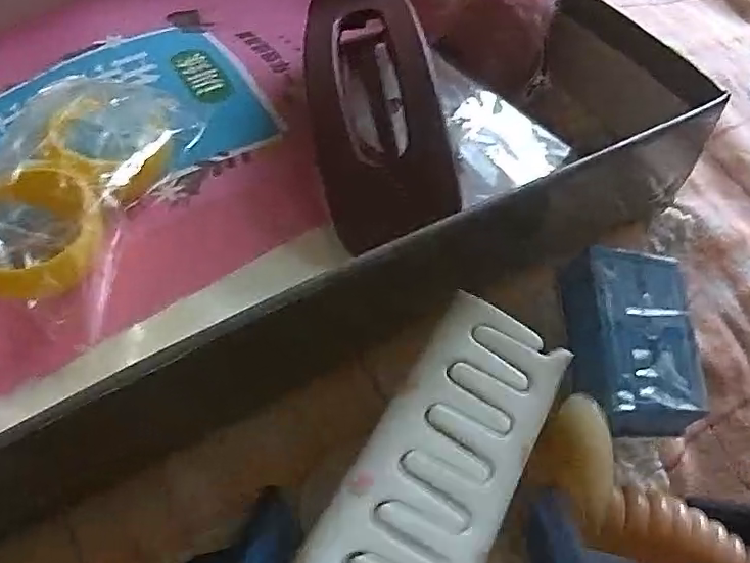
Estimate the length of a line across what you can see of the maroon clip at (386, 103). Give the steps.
Real span ≈ 3.2 cm
Edges: (309, 124), (436, 91)
Span in pixels = √((436 − 309)² + (124 − 91)²) = 131 px
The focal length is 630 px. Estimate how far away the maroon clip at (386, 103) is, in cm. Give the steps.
Depth = focal length × real span ÷ span in pixels = 630 × 3.2 ÷ 131 = 15.4 cm
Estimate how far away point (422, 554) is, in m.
0.093
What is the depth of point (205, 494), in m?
0.122
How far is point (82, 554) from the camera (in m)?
0.110
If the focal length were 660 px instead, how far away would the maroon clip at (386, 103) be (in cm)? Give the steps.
Depth = focal length × real span ÷ span in pixels = 660 × 3.2 ÷ 131 = 16.1 cm
